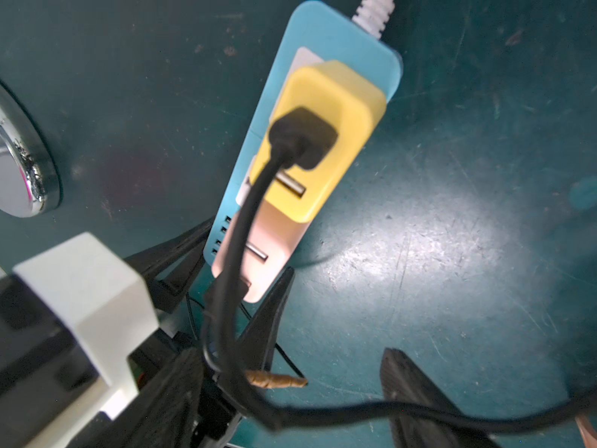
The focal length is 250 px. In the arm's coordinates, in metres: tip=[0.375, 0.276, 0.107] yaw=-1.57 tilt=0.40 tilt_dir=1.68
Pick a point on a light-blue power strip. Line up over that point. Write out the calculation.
Light-blue power strip: pixel (321, 30)
Spot straight below the gripper: (336, 238)
Gap right in the picture: about -0.010 m
Gap up in the picture: about 0.103 m
Picture right, in the arm's axes = (cos(yaw), sin(yaw)) = (cos(-1.57), sin(-1.57)) = (0.001, -1.000)
Picture up, in the arm's axes = (-sin(yaw), cos(yaw)) = (1.000, 0.001)
Move = gap right * picture right + gap up * picture up = -0.010 * (0.001, -1.000) + 0.103 * (1.000, 0.001) = (0.103, 0.010) m
New position = tip + move = (0.375, 0.276) + (0.103, 0.010) = (0.478, 0.286) m
Distance to move = sqrt(0.103^2 + 0.010^2) = 0.103 m
Lined up before the move (within 0.02 m)? 0.103 >= 0.02, so no
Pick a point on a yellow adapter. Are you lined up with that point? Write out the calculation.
Yellow adapter: pixel (326, 88)
Spot straight below the gripper: (336, 238)
Gap right in the picture: about 0.000 m
Gap up in the picture: about 0.086 m
Picture right, in the arm's axes = (cos(yaw), sin(yaw)) = (cos(-1.57), sin(-1.57)) = (0.001, -1.000)
Picture up, in the arm's axes = (-sin(yaw), cos(yaw)) = (1.000, 0.001)
Move = gap right * picture right + gap up * picture up = 0.000 * (0.001, -1.000) + 0.086 * (1.000, 0.001) = (0.086, 0.000) m
New position = tip + move = (0.375, 0.276) + (0.086, 0.000) = (0.461, 0.276) m
Distance to move = sqrt(0.086^2 + 0.000^2) = 0.086 m
Lined up (within 0.02 m)? 0.086 >= 0.02, so no
